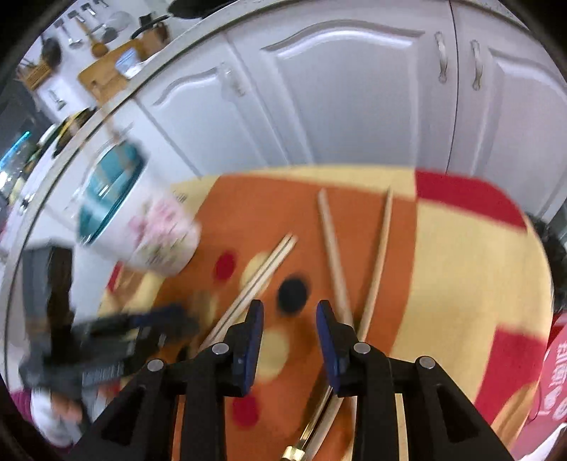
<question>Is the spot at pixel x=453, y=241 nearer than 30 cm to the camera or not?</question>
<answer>Yes.</answer>
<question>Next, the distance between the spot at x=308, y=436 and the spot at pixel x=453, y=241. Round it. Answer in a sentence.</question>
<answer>In the real scene, the spot at x=308, y=436 and the spot at pixel x=453, y=241 are separated by 19 cm, point to point.</answer>
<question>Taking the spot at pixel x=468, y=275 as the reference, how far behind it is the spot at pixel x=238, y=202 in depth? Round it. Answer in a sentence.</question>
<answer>The offset in depth of the spot at pixel x=238, y=202 relative to the spot at pixel x=468, y=275 is 13 cm.</answer>
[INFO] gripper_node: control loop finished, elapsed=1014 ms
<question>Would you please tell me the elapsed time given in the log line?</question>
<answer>The elapsed time in the log line is 1014 ms.</answer>
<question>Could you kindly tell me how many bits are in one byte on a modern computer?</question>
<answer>Eight bits.</answer>
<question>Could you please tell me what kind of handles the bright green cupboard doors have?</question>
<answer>The doors are white, with curved metal handles.</answer>
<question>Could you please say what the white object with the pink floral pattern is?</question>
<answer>It looks like a white container with a teal inside, such as a pot or a bowl.</answer>
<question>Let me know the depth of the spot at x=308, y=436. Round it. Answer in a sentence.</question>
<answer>The distance from the camera to the spot at x=308, y=436 is 12 cm.</answer>
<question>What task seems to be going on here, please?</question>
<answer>The gripper seems to be picking up or arranging thin sticks on the table.</answer>
